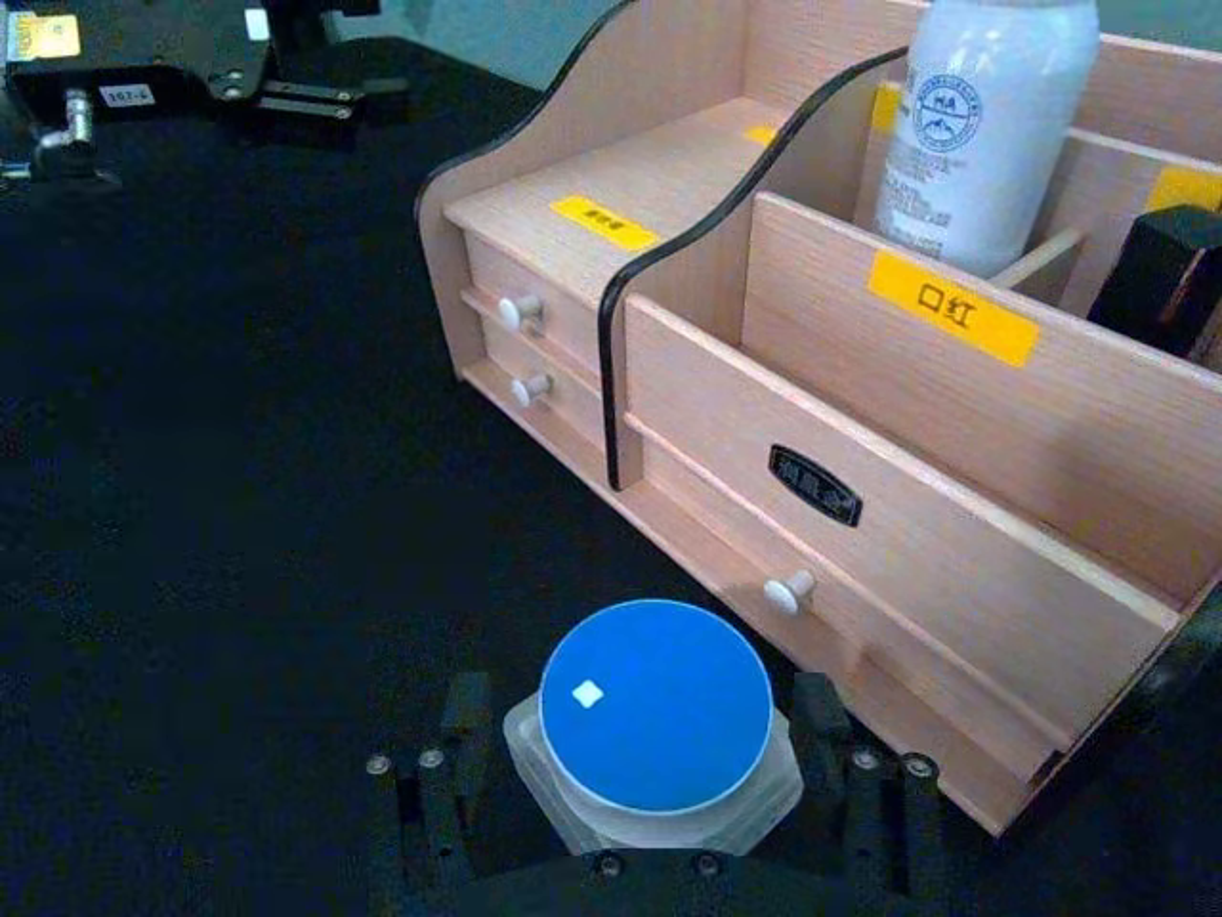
Q1. How broad is the lid near column 655, row 698, in meters? Reply in plain English.
A1. The lid near column 655, row 698 is roughly 0.052 meters across.

Q2. Let me check the distance from the white bottle near column 999, row 67 to the lid near column 655, row 698. (in meters) Reply in plain English.
A2. The distance of the white bottle near column 999, row 67 from the lid near column 655, row 698 is about 0.171 meters.

